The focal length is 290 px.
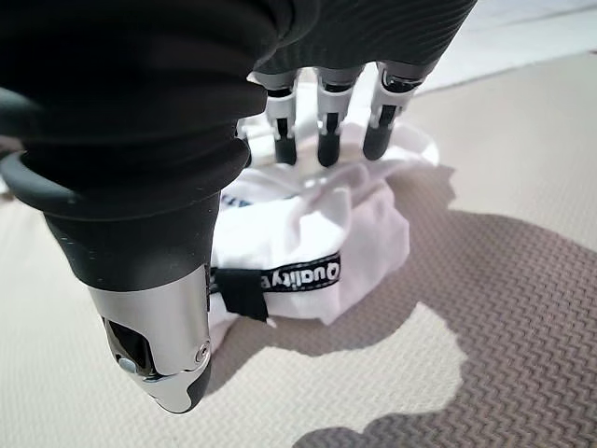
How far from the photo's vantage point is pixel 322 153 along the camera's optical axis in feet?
0.577

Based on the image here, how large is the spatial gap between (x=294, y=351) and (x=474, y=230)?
0.404ft

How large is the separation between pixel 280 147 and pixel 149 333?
12.9 cm

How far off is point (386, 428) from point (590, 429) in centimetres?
6.7

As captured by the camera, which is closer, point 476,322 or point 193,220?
point 193,220

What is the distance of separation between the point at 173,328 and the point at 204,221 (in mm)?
29

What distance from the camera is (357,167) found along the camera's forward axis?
0.567ft

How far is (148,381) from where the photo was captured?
0.079m

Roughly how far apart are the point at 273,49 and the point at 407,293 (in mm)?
126

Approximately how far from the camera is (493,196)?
190 millimetres

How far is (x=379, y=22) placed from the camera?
85 mm

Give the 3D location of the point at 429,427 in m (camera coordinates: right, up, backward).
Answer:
(0.051, -0.069, -0.107)

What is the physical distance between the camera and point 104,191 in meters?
0.046

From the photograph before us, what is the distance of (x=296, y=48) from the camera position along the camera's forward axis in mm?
93

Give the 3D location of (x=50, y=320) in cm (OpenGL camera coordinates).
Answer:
(-16.0, -5.6, -19.5)

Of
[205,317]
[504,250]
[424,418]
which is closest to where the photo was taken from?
[205,317]

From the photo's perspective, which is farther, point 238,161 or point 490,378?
point 490,378

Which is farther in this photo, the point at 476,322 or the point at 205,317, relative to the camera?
the point at 476,322

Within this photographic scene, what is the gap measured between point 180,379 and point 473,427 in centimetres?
10.2

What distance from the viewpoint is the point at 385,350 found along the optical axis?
130 mm

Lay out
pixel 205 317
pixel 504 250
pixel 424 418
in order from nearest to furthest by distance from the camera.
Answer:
pixel 205 317 → pixel 424 418 → pixel 504 250

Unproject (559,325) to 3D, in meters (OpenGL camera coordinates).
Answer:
(0.112, -0.037, -0.122)

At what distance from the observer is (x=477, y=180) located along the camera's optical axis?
20.6 centimetres
